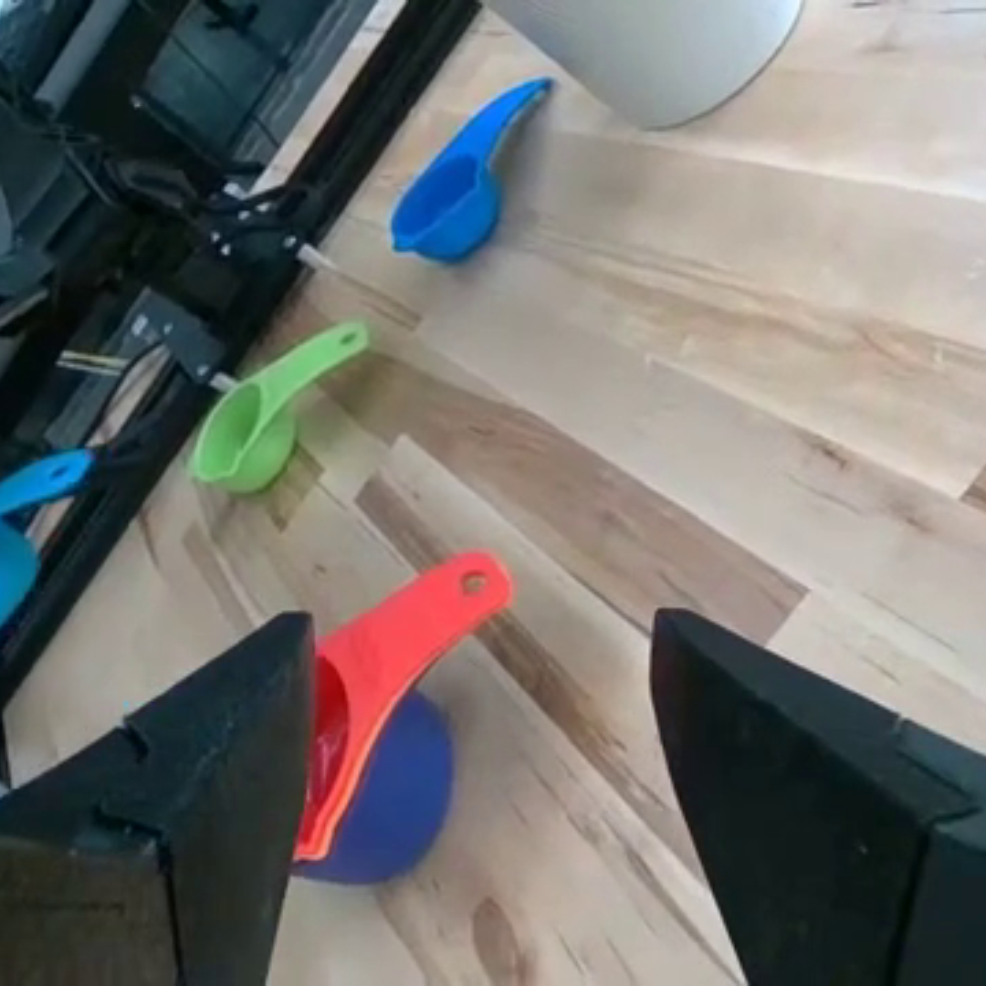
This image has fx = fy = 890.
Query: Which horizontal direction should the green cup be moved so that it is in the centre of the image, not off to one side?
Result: right
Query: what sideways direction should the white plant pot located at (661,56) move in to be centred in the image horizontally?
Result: left
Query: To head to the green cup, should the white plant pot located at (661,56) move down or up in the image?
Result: down
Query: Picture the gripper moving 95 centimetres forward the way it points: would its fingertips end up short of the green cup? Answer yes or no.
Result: no
